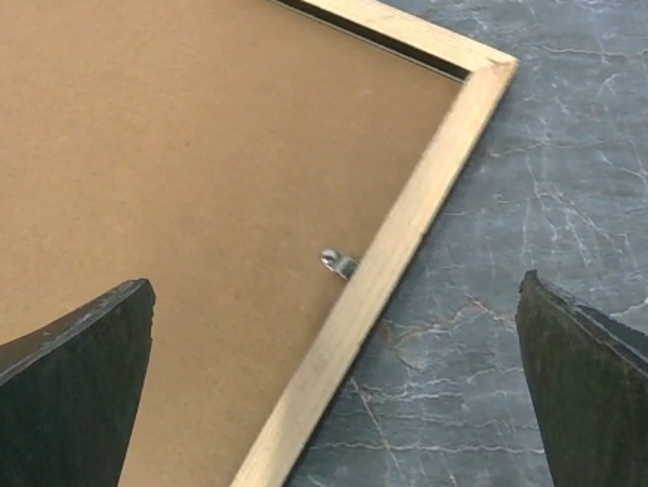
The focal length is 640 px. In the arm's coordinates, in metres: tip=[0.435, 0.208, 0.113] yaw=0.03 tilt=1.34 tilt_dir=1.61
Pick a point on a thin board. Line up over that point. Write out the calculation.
Thin board: at (49, 135)
Going straight down, the gripper lands at: (344, 379)
Error right in the image ≈ -0.129 m
Error up in the image ≈ 0.105 m
Image right, in the arm's axes = (cos(yaw), sin(yaw)) = (cos(0.03), sin(0.03)) = (1.000, 0.030)
Image up, in the arm's axes = (-sin(yaw), cos(yaw)) = (-0.030, 1.000)
Move = error right × image right + error up × image up = -0.129 × (1.000, 0.030) + 0.105 × (-0.030, 1.000) = (-0.132, 0.101) m
New position = tip + move = (0.435, 0.208) + (-0.132, 0.101) = (0.303, 0.309) m
Length of the move = √((-0.132)² + 0.101²) = 0.166 m
Lined up before moving (within 0.02 m)? 0.166 ≥ 0.02, so no
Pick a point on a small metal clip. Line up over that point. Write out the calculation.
Small metal clip: at (341, 262)
Going straight down, the gripper lands at: (344, 379)
Error right in the image ≈ -0.001 m
Error up in the image ≈ 0.046 m
Image right, in the arm's axes = (cos(yaw), sin(yaw)) = (cos(0.03), sin(0.03)) = (1.000, 0.030)
Image up, in the arm's axes = (-sin(yaw), cos(yaw)) = (-0.030, 1.000)
Move = error right × image right + error up × image up = -0.001 × (1.000, 0.030) + 0.046 × (-0.030, 1.000) = (-0.002, 0.046) m
New position = tip + move = (0.435, 0.208) + (-0.002, 0.046) = (0.433, 0.254) m
Length of the move = √((-0.002)² + 0.046²) = 0.046 m
Lined up before moving (within 0.02 m)? 0.046 ≥ 0.02, so no
